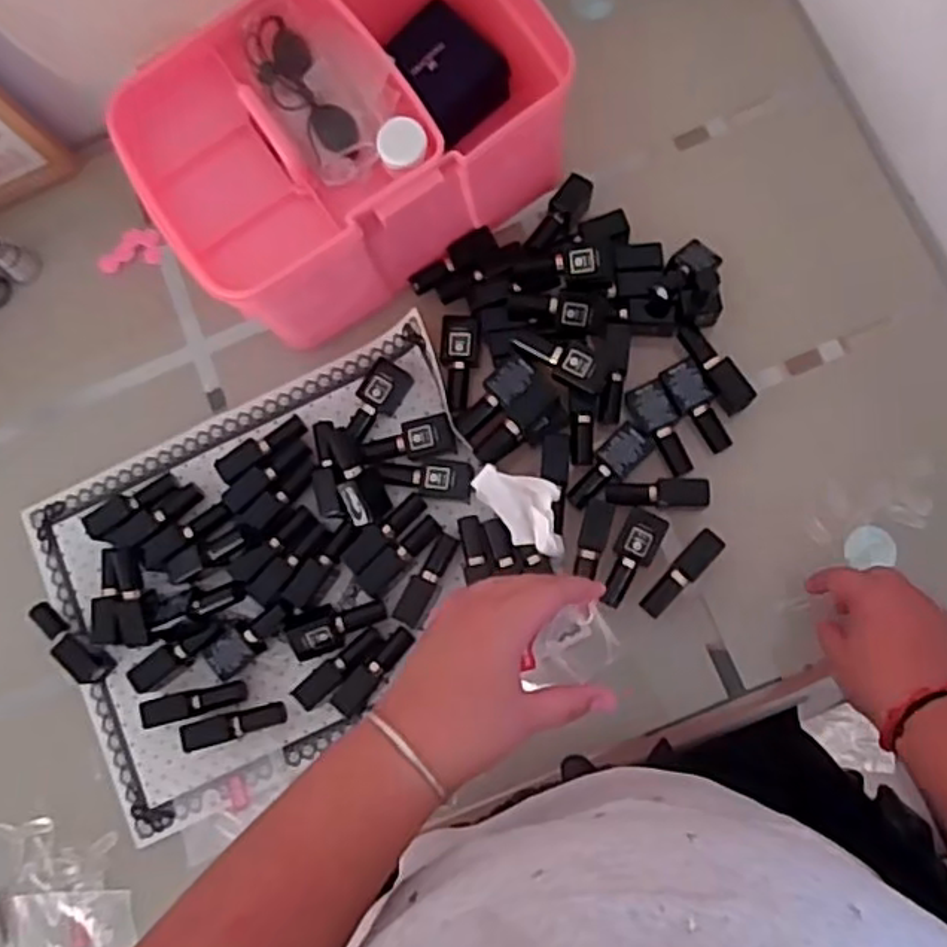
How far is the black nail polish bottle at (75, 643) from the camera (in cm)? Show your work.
Edges: (28, 613), (105, 679)
True span ≈ 8.2 cm
Apparent span = √((105 − 28)² + (679 − 613)²) = 101 px
Focal length ≈ 840 px
Distance = focal length × true span ÷ apparent span = 840 × 8.2 ÷ 101 = 68.2 cm
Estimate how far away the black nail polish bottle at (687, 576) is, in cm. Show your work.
Edges: (717, 534), (645, 614)
True span ≈ 8.3 cm
Apparent span = √((717 − 645)² + (614 − 534)²) = 108 px
Distance = focal length × true span ÷ apparent span = 840 × 8.3 ÷ 108 = 64.6 cm
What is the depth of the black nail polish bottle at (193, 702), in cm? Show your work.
Edges: (139, 714), (248, 693)
True span ≈ 8.7 cm
Apparent span = √((248 − 139)² + (714 − 693)²) = 111 px
Distance = focal length × true span ÷ apparent span = 840 × 8.7 ÷ 111 = 65.8 cm
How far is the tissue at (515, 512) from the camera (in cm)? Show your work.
Edges: (479, 470), (558, 558)
True span ≈ 9.1 cm
Apparent span = √((558 − 479)² + (558 − 470)²) = 118 px
Distance = focal length × true span ÷ apparent span = 840 × 9.1 ÷ 118 = 64.8 cm
